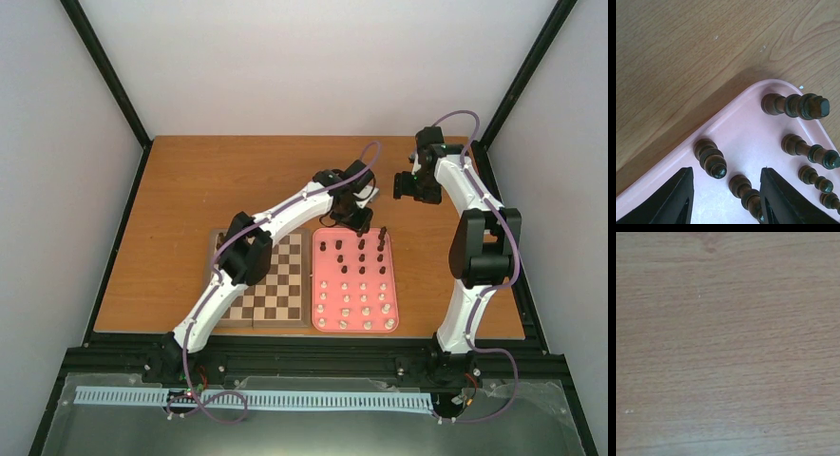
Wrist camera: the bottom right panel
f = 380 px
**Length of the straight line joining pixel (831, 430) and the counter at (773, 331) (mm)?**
57 millimeters

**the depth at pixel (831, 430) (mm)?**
187 millimeters

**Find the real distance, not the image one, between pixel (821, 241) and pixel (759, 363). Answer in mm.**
65 millimeters

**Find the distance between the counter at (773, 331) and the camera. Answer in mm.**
187 millimeters

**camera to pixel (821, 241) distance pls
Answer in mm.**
179 millimeters

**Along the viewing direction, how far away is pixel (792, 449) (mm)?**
191 millimeters

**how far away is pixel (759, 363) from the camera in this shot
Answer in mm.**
189 millimeters

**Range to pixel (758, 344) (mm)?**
188 millimeters

